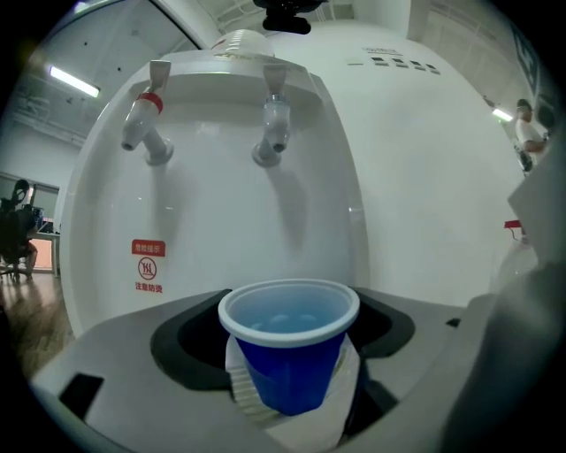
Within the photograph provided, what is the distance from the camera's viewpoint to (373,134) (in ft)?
1.133

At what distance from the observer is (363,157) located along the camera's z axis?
0.355 m

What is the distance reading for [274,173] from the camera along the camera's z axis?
0.132 meters

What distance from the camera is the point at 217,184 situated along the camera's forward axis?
118 millimetres

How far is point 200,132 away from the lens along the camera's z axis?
117mm

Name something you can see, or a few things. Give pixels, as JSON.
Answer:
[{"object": "blue tap", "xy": [272, 124]}, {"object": "cup", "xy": [287, 340]}, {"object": "red tap", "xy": [146, 120]}]

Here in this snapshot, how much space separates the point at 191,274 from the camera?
104 millimetres

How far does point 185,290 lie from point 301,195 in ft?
0.481

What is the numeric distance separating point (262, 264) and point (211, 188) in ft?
0.285

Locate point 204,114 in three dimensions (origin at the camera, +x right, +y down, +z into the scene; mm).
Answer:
(-95, -135, 119)

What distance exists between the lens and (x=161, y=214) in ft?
0.338

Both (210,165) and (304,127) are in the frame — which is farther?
(304,127)

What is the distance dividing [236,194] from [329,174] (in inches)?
3.96

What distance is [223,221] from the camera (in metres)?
0.116

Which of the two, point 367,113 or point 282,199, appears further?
point 367,113

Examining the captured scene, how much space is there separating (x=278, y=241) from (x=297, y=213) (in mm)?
33

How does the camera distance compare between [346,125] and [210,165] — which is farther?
[346,125]

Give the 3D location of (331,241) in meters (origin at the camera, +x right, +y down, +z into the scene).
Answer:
(0.049, 0.017, 0.133)
